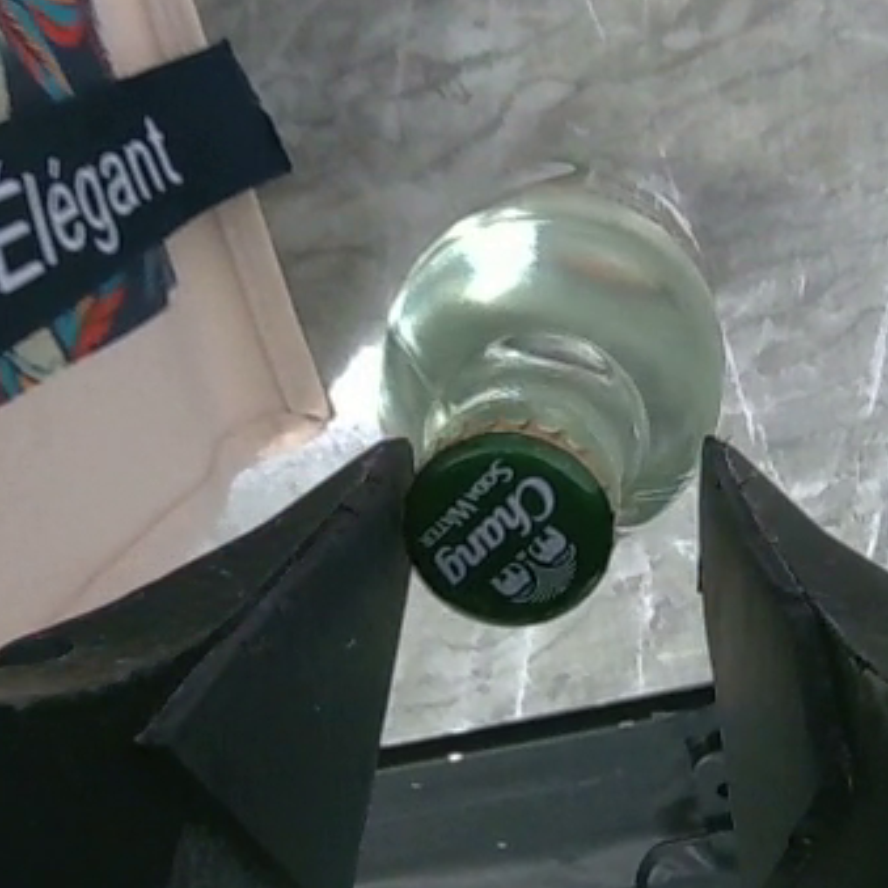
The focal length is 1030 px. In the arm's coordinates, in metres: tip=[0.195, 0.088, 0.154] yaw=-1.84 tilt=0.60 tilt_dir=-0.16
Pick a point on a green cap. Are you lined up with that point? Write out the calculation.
Green cap: at (506, 514)
Spot straight below the gripper: (551, 468)
Error right in the picture ≈ -0.003 m
Error up in the picture ≈ 0.002 m
Picture right, in the arm's axes = (cos(yaw), sin(yaw)) = (cos(-1.84), sin(-1.84)) = (-0.266, -0.964)
Picture up, in the arm's axes = (-sin(yaw), cos(yaw)) = (0.964, -0.266)
Move = error right * picture right + error up * picture up = -0.003 * (-0.266, -0.964) + 0.002 * (0.964, -0.266) = (0.003, 0.002) m
Goal = tip + move = (0.195, 0.088) + (0.003, 0.002) = (0.198, 0.090) m
Distance to move = sqrt(0.003^2 + 0.002^2) = 0.004 m
Lined up (within 0.02 m)? 0.004 < 0.02, so yes
